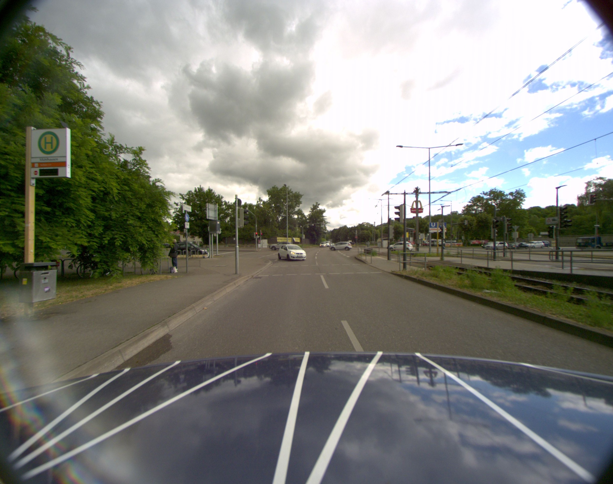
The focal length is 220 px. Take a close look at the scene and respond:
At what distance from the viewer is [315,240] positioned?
232 ft

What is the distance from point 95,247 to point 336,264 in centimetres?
1341

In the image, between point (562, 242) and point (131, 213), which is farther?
point (562, 242)

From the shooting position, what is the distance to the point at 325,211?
2577 inches

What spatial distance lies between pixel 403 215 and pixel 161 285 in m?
10.8

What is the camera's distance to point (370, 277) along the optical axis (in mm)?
10200

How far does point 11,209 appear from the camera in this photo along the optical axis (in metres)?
4.61

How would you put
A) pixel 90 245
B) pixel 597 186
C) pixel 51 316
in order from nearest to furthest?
pixel 51 316 → pixel 90 245 → pixel 597 186

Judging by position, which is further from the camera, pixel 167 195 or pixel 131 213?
pixel 167 195

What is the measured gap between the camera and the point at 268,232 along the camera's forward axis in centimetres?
5014

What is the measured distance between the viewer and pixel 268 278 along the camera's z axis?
10.7m

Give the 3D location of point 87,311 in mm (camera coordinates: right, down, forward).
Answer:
(-5021, 1519, 4911)

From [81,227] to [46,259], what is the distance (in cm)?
180

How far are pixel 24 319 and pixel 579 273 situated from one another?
60.6 feet

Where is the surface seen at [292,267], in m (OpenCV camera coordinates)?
(-1.06, 1.59, 15.03)

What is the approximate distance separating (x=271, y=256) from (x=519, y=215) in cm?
6960

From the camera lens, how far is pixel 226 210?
171 feet

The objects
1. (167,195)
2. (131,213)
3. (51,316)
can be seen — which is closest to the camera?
(51,316)

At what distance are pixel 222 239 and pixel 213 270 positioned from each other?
40.3m

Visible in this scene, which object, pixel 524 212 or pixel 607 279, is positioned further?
pixel 524 212

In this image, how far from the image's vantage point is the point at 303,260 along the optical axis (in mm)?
19542

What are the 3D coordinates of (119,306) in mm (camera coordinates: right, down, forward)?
(-4630, 1520, 5283)

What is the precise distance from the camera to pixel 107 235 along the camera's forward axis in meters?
7.20
